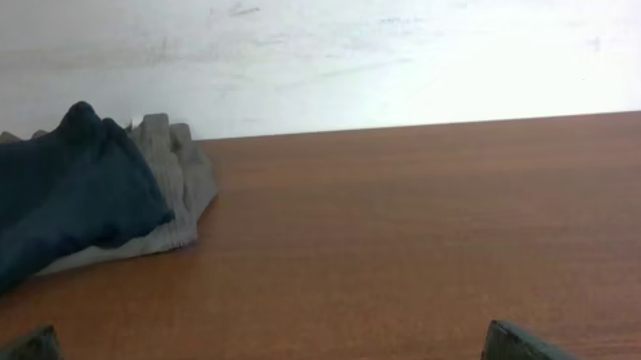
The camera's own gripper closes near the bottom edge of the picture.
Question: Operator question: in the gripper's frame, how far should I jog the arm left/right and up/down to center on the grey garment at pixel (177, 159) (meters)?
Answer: Left: 0.116 m, then down: 0.118 m.

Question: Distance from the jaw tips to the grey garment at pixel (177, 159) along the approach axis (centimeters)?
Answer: 40.5 cm.

